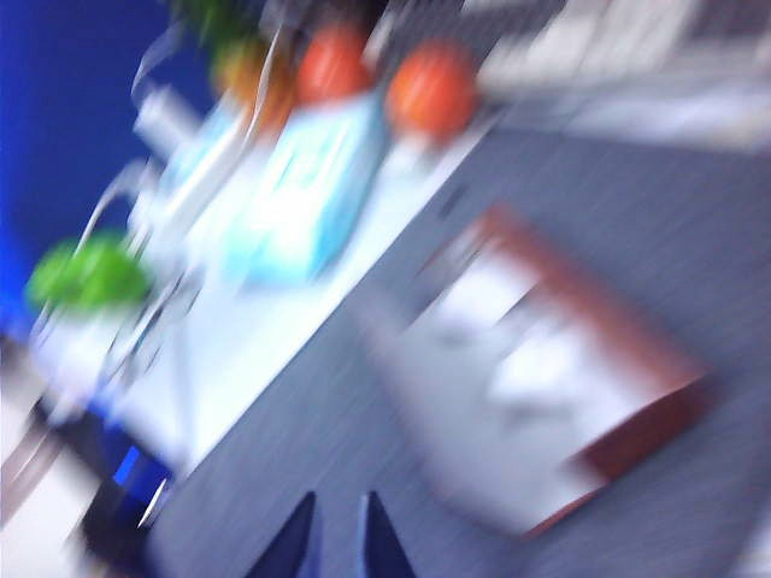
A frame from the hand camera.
Left of the end effector or right of it, where's the case near (542, 375)?
Should be right.
remaining TCP advance to the case near (542, 375) (metres)?
Approximately 0.135 meters.
